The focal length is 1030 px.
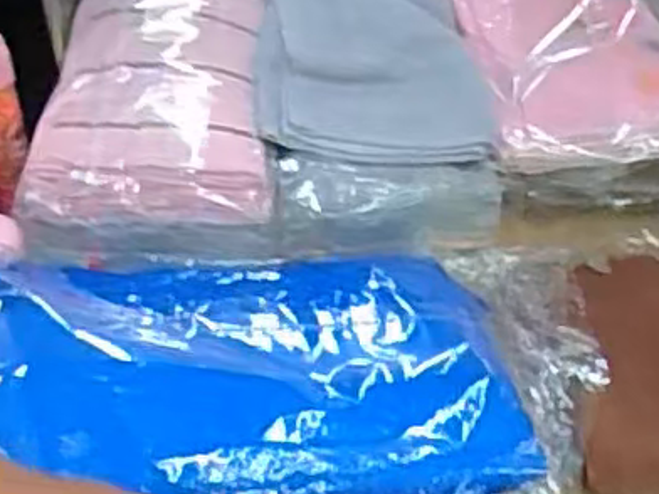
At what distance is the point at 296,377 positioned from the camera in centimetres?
64.8

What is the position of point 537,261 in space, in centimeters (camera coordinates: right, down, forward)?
(16.1, 1.1, 78.6)

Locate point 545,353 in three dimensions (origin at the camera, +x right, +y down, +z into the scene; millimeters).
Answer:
(150, 74, 702)

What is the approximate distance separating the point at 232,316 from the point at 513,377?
192 millimetres

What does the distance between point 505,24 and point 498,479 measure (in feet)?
1.557

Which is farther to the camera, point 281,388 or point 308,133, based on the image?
point 308,133

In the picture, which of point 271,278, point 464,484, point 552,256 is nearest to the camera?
point 464,484

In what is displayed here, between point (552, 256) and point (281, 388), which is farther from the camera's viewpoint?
point (552, 256)

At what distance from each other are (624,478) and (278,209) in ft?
1.014

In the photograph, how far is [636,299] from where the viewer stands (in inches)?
29.80

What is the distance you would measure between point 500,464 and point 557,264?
22.5 cm

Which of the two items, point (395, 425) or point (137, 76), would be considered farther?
point (137, 76)

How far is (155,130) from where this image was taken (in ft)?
2.525

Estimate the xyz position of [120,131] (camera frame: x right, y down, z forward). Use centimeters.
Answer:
(-15.1, -8.4, 76.9)

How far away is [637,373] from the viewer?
27.25 inches

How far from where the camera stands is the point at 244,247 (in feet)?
2.582

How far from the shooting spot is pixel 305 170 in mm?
762

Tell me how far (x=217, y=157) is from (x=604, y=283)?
0.305 meters

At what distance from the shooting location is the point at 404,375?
0.662 meters

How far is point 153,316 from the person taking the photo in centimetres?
70.2

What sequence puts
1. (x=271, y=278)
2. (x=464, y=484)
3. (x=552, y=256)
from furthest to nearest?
(x=552, y=256) → (x=271, y=278) → (x=464, y=484)

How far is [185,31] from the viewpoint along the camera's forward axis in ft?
2.832

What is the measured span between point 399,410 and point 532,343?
132 mm
